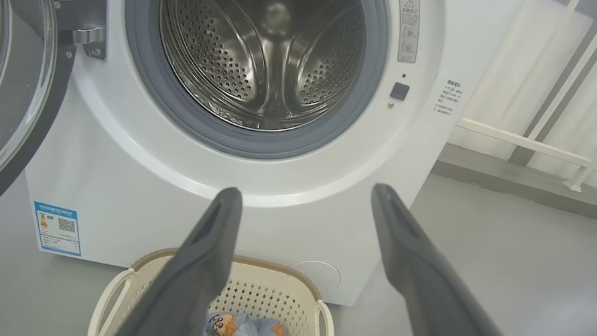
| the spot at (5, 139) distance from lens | 31.7 cm |
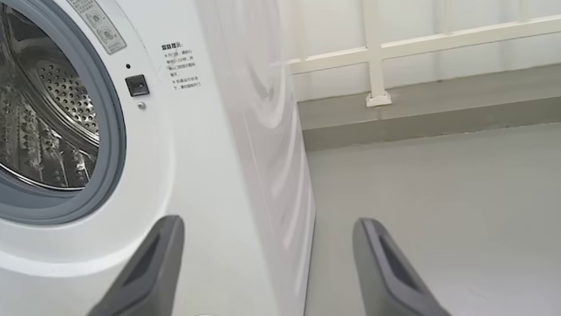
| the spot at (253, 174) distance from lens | 50.1 cm |
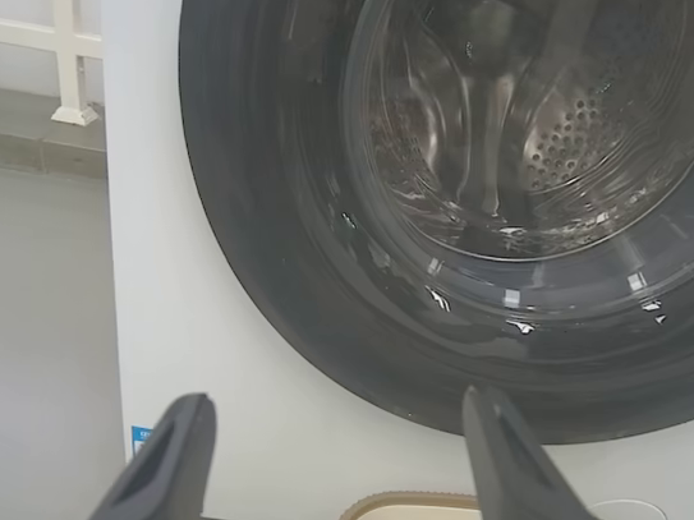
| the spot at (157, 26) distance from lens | 37.6 cm |
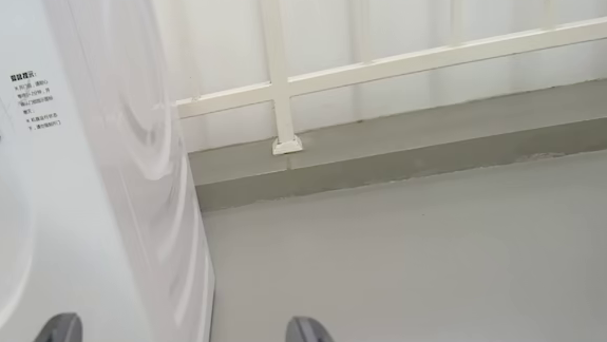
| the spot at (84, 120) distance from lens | 40.6 cm |
